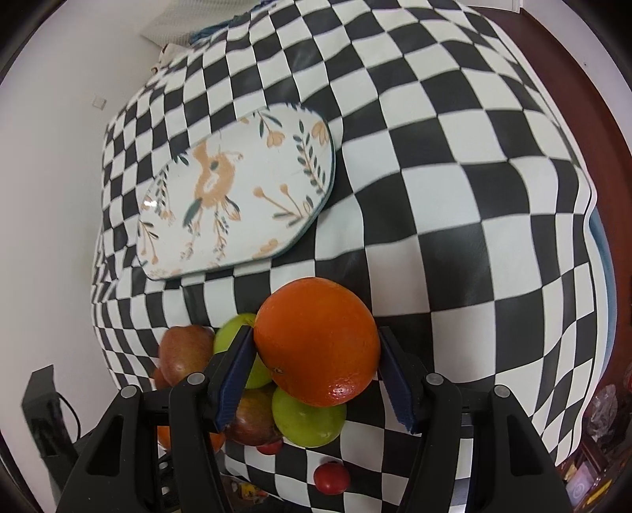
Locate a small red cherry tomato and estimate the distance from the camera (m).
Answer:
(330, 478), 0.145 m

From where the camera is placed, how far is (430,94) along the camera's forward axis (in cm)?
13.6

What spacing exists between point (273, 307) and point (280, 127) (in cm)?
18.8

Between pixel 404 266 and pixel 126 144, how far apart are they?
454 mm

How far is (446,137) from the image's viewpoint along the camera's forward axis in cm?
13.0

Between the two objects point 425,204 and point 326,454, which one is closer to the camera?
point 425,204

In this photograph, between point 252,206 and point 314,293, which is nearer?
point 314,293

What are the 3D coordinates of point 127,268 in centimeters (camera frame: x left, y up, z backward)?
(27.4, 0.1, -27.8)

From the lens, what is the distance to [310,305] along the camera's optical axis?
0.10 meters

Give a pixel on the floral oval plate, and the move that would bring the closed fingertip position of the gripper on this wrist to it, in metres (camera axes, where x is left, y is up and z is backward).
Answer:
(237, 193), offset (0.079, 0.111, -0.097)

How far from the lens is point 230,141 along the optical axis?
232 mm

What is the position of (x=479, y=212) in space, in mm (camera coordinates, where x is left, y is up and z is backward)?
(-94, 33, -114)

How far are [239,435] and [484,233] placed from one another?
0.732ft

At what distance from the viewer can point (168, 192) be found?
0.28 metres

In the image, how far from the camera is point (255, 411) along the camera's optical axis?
0.536 ft

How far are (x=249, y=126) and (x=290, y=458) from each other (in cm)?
34.4

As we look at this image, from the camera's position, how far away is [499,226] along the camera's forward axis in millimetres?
108

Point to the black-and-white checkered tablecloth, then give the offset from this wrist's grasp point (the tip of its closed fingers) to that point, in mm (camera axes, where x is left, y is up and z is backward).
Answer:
[454,158], offset (-88, 108, 3)

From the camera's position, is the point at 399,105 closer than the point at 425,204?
No

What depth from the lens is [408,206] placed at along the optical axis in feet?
0.45
